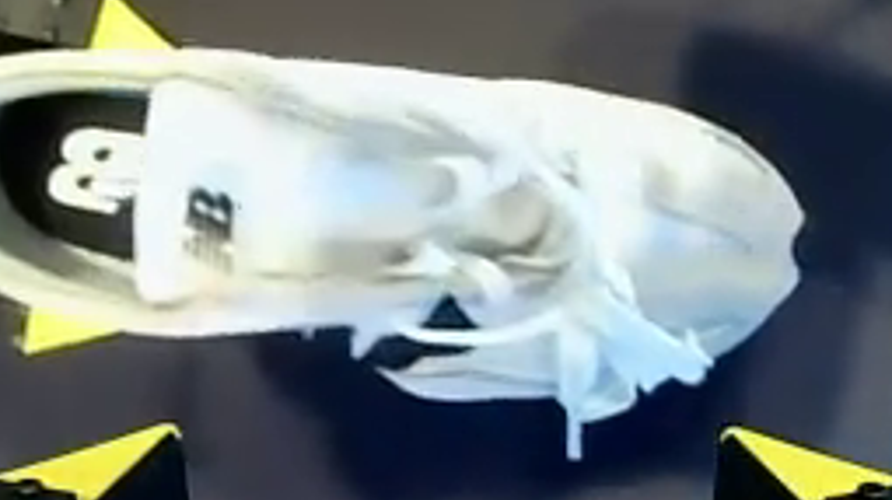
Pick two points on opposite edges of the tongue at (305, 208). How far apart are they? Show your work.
Real size: about 6.9 cm
Edges: (141, 187), (429, 225)
Size in pixels = sqrt((429 - 141)^2 + (225 - 187)^2) = 290 px
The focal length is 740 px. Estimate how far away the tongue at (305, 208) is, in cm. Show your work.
Distance = focal length * real size / size in pixels = 740 * 6.9 / 290 = 17.6 cm
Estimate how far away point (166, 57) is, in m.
0.169
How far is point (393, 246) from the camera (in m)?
0.178
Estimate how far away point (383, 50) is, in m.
0.269
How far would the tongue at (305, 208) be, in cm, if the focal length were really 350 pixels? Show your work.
Distance = focal length * real size / size in pixels = 350 * 6.9 / 290 = 8.3 cm
